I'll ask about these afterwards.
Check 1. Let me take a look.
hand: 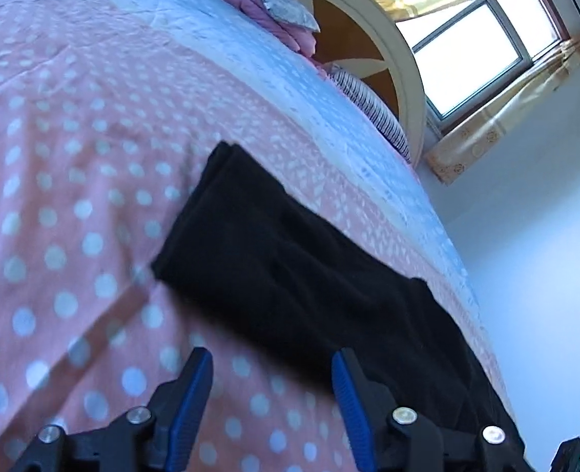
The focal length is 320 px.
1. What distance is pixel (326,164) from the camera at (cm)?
42.4
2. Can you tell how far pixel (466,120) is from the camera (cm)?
179.1
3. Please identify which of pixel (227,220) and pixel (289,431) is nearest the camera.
pixel (289,431)
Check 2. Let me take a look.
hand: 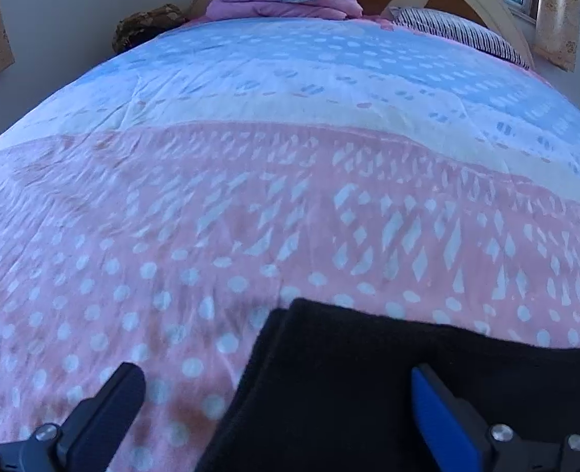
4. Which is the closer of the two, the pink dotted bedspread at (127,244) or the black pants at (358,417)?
black pants
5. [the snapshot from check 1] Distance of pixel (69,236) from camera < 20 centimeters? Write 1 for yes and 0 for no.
1
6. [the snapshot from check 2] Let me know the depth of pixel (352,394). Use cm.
10.5
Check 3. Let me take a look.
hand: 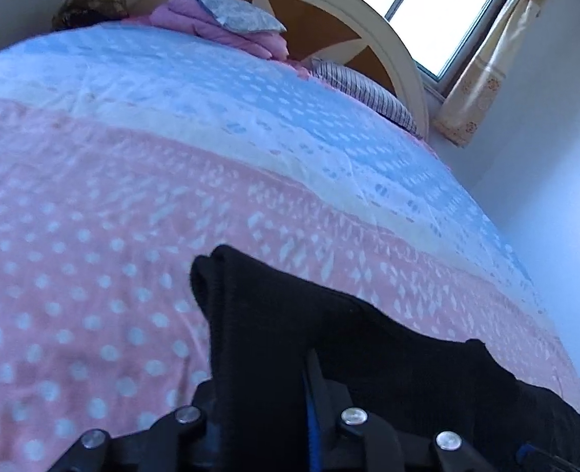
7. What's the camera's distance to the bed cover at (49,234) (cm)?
15.8
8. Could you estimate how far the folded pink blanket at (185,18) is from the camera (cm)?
97.1
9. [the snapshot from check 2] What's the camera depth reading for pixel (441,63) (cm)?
55.7
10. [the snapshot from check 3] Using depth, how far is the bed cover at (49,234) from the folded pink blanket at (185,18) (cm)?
121.2
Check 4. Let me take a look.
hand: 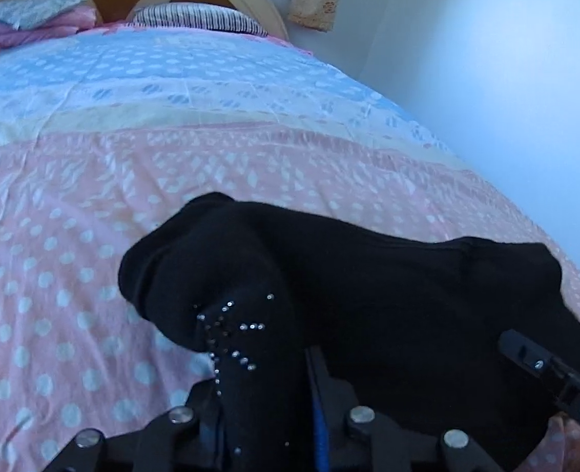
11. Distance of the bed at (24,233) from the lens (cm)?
15.1
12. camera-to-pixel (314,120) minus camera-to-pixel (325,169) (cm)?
13.5
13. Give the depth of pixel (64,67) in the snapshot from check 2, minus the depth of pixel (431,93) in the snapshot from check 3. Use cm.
-65.7
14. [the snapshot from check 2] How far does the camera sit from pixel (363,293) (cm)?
14.9
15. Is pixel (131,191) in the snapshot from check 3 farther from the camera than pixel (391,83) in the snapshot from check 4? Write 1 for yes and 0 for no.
0
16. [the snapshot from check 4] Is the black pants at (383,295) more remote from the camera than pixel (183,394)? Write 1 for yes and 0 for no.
1
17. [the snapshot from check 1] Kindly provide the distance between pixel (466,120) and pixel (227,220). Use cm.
218.9
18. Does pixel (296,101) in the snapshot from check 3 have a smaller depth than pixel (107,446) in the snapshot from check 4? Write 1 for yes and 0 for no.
0
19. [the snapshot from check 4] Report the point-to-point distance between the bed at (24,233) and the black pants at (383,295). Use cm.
22.1
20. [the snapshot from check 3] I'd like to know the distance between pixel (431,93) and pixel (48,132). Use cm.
205.4
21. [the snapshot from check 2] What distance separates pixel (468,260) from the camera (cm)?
16.7
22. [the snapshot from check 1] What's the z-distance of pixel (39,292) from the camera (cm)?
8.7
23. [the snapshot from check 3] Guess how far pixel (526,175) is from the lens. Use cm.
167.4
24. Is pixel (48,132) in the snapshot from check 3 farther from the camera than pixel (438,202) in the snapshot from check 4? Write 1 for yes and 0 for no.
0
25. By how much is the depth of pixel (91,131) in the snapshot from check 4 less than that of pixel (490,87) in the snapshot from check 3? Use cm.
124.6
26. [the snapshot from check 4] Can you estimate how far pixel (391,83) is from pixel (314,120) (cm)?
168.2
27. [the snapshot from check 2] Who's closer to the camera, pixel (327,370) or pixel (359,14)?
pixel (327,370)
